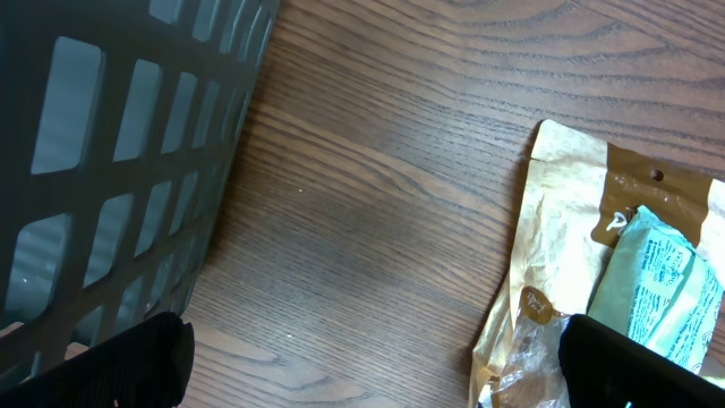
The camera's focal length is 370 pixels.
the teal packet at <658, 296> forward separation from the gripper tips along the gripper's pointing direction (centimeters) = 8
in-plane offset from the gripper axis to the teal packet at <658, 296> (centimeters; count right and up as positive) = 16, -5
